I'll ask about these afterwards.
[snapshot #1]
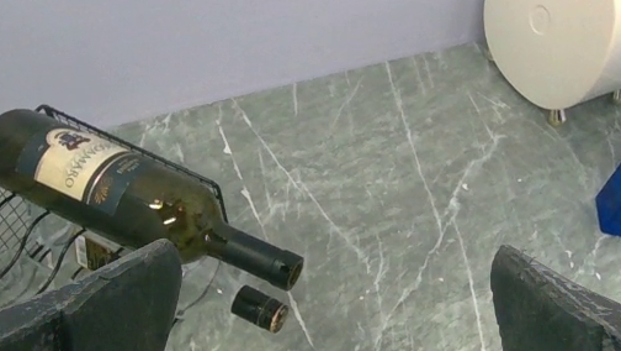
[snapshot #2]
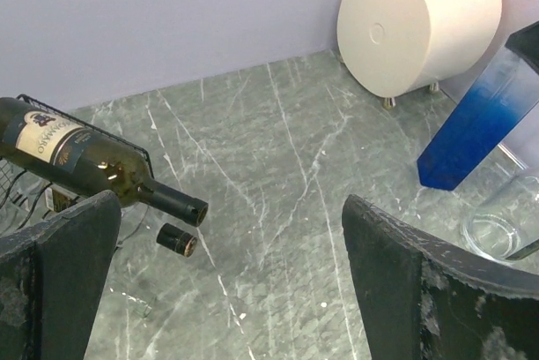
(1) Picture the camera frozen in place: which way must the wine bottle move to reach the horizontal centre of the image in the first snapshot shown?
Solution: right
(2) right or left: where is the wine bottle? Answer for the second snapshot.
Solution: left
